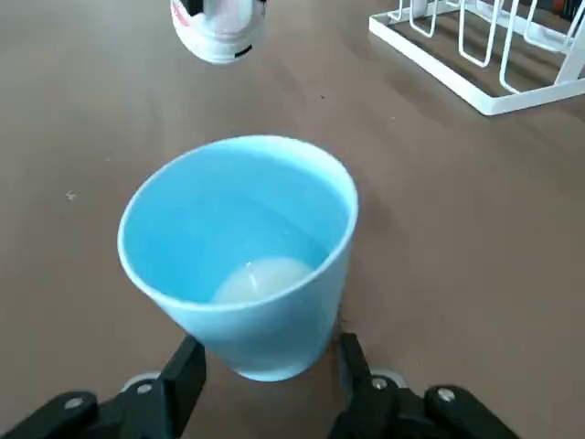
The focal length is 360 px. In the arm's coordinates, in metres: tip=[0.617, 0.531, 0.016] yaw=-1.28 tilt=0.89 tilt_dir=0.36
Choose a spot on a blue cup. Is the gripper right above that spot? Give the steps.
Blue cup: pixel (243, 247)
Going straight down, the gripper lands at: (277, 356)
Gap right in the image ≈ -0.013 m
Gap up in the image ≈ 0.037 m
Image right, in the arm's axes = (cos(yaw), sin(yaw)) = (cos(-1.28), sin(-1.28)) = (0.287, -0.958)
Image up, in the arm's axes = (-sin(yaw), cos(yaw)) = (0.958, 0.287)
Move = gap right × image right + gap up × image up = -0.013 × (0.287, -0.958) + 0.037 × (0.958, 0.287) = (0.032, 0.023) m
New position = tip + move = (0.617, 0.531) + (0.032, 0.023) = (0.649, 0.554) m
Length of the move = √(0.032² + 0.023²) = 0.039 m
Lined up (within 0.02 m)? 0.039 ≥ 0.02, so no
